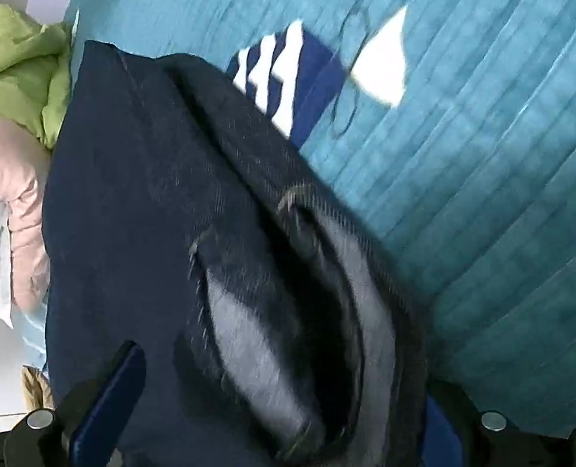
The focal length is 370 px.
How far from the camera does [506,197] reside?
0.09m

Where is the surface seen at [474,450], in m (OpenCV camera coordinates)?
(0.043, 0.047, 0.063)

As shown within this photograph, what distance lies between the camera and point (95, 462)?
0.07m

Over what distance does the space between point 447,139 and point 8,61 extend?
0.73m

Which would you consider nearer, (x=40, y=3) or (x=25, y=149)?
(x=25, y=149)

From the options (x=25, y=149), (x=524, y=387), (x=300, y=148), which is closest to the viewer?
(x=524, y=387)

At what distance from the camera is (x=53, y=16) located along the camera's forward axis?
740 millimetres

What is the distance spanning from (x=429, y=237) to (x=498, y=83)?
5.0 centimetres

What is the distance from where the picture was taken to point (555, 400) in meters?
0.07

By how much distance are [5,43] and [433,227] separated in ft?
2.50

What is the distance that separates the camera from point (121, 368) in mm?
88

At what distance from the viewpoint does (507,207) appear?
8.6 cm

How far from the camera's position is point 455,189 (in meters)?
0.10

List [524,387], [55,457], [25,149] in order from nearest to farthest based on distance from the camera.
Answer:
[55,457]
[524,387]
[25,149]

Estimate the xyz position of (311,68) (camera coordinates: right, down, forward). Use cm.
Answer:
(1.0, -6.6, 13.6)

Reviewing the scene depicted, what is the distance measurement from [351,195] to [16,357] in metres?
1.19

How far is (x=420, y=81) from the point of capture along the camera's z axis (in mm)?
103

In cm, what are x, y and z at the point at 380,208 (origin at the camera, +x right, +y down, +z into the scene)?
(3.0, -0.8, 11.7)

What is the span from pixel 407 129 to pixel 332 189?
3.6cm

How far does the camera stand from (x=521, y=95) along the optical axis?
0.08 m

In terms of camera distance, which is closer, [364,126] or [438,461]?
[438,461]

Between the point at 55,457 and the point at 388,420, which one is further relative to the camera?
the point at 388,420
